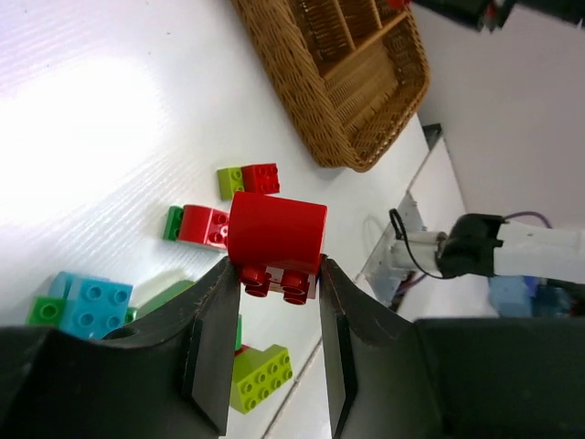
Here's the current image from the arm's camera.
**Now determine: the red brick at column 276, row 236 or the spot at column 526, row 170, which is farther from the camera? Tell me briefly.**
The spot at column 526, row 170, I'd say.

**Guess how far the spot at column 36, row 359 is from the lens. Tell me briefly.**
Approximately 35mm.

**I'd like to know which is nearer the camera: the spot at column 178, row 135 or the spot at column 470, row 53. Tell me briefly.**
Going with the spot at column 178, row 135.

**How far away from the viewer does the spot at column 149, row 185 sit? Tell me briefly.**
Around 311mm.

**Camera-to-spot at column 313, row 251 range? Tell me briefly.**
About 119mm.

